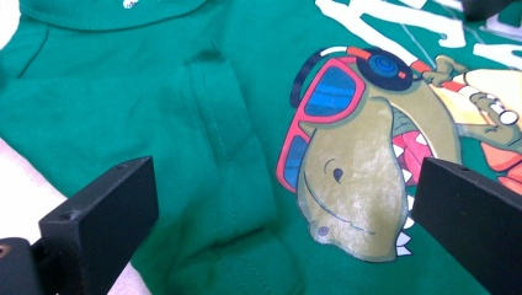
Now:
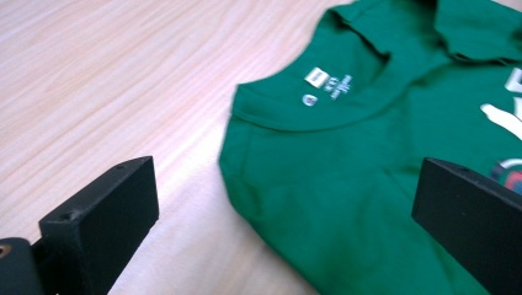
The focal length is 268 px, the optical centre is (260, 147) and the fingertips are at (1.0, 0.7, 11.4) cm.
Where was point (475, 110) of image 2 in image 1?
[309, 3]
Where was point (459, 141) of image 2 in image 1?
[282, 33]
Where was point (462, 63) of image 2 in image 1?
out of view
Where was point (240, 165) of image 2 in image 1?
[23, 66]
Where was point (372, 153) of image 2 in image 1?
[178, 47]
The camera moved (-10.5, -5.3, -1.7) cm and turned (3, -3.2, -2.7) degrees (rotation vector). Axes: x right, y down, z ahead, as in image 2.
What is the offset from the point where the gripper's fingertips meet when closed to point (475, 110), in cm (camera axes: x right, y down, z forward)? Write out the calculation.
Match in image 1: (309, 3)
Lens distortion: small
With the camera's turn undone = (309, 3) rotated by (-3, 3.2, 2.7) degrees = (329, 22)
Parallax in x = 329 - 475 = -146 px
Pixels from centre = 329 - 260 = 69 px
Depth = (focal length · move right - pixels from centre · move ahead) / parallax = (268 · (-10.5) - 69 · (-1.7)) / (-146) = (-2814 - (-117.3)) / (-146) = -2696.7 / (-146) = 18.5 cm
Right of the camera ≈ 15.0 cm
Down from the camera ≈ -2.6 cm
From the fingertips = (right, down, depth) - fingertips = (15.0, -2.6, 18.5) - (1.0, 0.7, 11.4) = (14.0, -3.3, 7.1) cm
Is that point where the fingertips would close? no
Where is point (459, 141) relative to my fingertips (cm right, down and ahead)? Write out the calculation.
Match in image 1: (282, 33)
Lens distortion: small
With the camera's turn undone = (282, 33) rotated by (-3, 3.2, 2.7) degrees = (302, 50)
Parallax in x = 302 - 459 = -157 px
Pixels from centre = 302 - 260 = 42 px
Depth = (focal length · move right - pixels from centre · move ahead) / parallax = (268 · (-10.5) - 42 · (-1.7)) / (-157) = (-2814 - (-71.4)) / (-157) = -2742.6 / (-157) = 17.5 cm
Right of the camera = (x - centre x) · depth / focal length = (459 - 260) · 17.5 / 268 = 13.0 cm
Down from the camera = (y - centre y) · depth / focal length = (141 - 147) · 17.5 / 268 = -0.4 cm
From the fingertips = (right, down, depth) - fingertips = (13.0, -0.4, 17.5) - (1.0, 0.7, 11.4) = (12.0, -1.1, 6.1) cm
Is that point where the fingertips would close? no
